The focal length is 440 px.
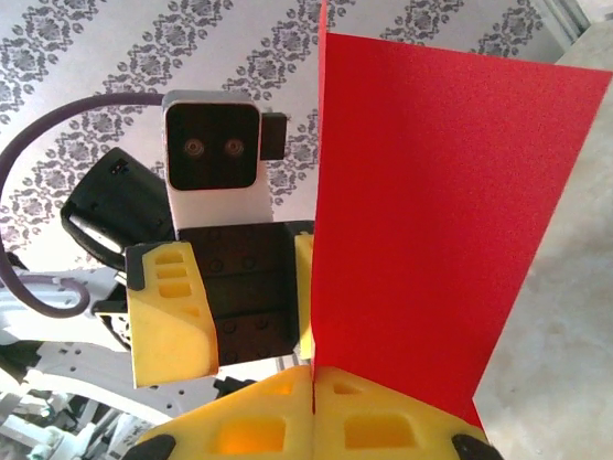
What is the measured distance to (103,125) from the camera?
2.227ft

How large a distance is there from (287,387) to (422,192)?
2.01 inches

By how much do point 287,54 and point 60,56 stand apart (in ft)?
1.126

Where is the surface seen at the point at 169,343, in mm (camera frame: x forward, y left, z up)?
(136, 43, -36)

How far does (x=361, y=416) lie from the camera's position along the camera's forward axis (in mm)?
71

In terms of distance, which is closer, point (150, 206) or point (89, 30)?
point (150, 206)

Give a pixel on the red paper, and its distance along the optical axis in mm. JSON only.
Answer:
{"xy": [430, 221], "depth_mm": 101}

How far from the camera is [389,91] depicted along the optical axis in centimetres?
8.9

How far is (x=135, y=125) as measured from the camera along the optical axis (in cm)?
68.6

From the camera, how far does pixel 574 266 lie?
0.425 metres

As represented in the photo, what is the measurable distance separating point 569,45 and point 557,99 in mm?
834

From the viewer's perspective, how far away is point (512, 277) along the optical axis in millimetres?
107

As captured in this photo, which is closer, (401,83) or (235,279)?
(401,83)

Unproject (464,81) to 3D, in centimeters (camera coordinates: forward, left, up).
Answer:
(8.9, -3.3, 3.1)

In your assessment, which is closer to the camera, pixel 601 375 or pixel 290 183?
pixel 601 375

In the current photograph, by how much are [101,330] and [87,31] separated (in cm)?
50.8

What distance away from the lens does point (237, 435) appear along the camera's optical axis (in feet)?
0.239

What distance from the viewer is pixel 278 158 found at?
0.211 meters
